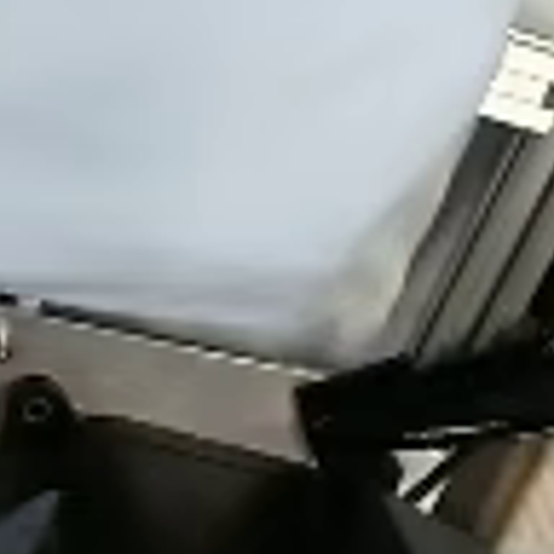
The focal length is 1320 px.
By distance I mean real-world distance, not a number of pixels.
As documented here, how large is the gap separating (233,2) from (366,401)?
14.5 cm

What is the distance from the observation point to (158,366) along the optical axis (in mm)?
425

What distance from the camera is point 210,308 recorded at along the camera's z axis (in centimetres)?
41.0

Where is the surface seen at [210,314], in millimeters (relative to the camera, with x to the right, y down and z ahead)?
(-21, 12, 413)

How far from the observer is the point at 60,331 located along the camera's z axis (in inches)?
16.20

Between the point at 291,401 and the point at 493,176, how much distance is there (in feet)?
0.33

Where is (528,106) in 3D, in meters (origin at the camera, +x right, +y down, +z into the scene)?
(0.073, -0.050, 0.393)

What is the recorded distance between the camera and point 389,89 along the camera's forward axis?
1.222 ft

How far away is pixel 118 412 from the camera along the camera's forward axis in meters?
0.43

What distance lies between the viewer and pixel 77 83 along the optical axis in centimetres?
35.3

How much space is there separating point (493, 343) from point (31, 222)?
6.15 inches

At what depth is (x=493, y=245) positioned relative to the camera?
41.7 centimetres

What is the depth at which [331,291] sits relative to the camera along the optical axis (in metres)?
0.41

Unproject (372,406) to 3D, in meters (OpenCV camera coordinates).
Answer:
(0.031, 0.042, 0.431)

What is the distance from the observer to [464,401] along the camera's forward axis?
1.392 feet

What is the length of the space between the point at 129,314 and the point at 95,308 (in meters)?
0.01

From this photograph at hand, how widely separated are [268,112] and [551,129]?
0.09 metres

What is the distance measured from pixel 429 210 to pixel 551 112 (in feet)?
0.15
